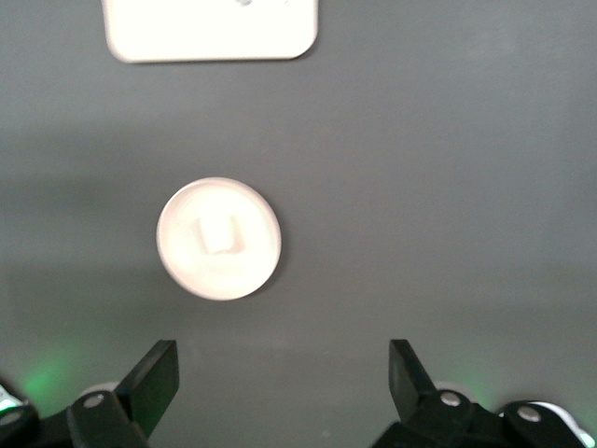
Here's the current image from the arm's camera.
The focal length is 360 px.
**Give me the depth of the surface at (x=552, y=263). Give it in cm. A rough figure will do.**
It's about 56 centimetres away.

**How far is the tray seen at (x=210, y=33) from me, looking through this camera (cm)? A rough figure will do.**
Approximately 52 centimetres.

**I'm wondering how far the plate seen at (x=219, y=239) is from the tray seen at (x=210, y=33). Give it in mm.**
It comes to 304 millimetres.

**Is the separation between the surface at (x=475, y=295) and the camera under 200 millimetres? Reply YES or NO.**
NO

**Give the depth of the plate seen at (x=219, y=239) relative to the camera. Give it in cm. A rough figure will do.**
55 centimetres or so.

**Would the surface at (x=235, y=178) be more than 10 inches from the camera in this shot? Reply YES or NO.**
YES

